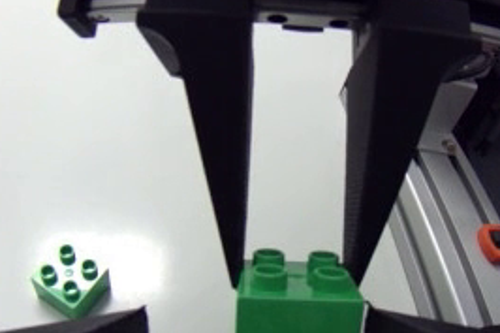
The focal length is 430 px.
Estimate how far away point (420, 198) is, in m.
0.280
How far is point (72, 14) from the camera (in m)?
0.118
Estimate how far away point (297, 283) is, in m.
0.110
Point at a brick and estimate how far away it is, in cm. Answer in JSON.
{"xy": [296, 307], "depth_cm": 9.9}
